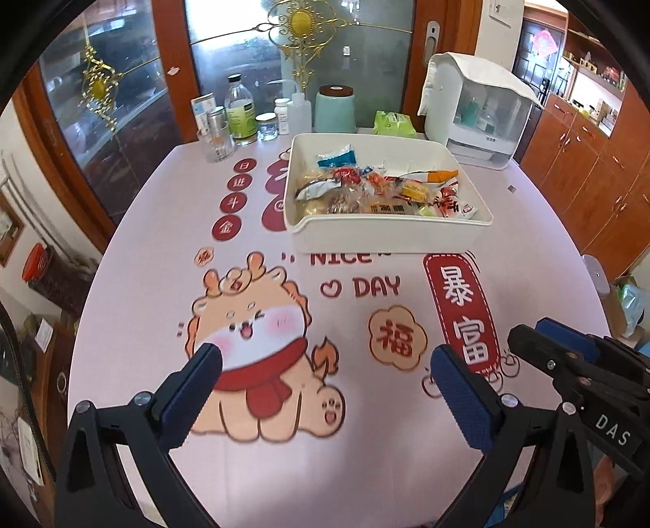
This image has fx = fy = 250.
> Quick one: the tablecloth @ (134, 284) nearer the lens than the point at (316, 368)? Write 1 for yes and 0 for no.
0
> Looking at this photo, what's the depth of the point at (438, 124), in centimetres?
about 50.5 cm
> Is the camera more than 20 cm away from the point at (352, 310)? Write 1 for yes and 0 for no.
1
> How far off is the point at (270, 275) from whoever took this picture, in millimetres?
about 357 mm
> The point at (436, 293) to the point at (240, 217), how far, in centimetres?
about 35.1 cm
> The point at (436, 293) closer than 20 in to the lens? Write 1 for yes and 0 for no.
1
